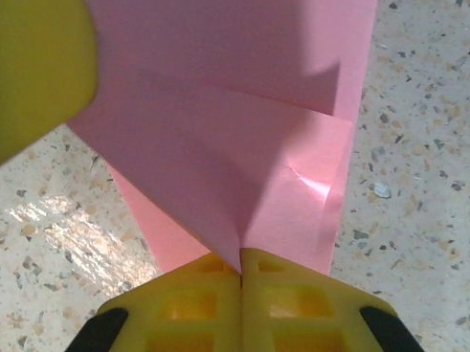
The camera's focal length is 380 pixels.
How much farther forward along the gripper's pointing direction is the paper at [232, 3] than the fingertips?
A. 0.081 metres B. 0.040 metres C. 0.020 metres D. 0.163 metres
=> B
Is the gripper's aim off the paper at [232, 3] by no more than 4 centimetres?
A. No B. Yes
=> A
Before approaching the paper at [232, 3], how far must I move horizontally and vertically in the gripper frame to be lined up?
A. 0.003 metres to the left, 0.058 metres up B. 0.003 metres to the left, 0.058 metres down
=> A
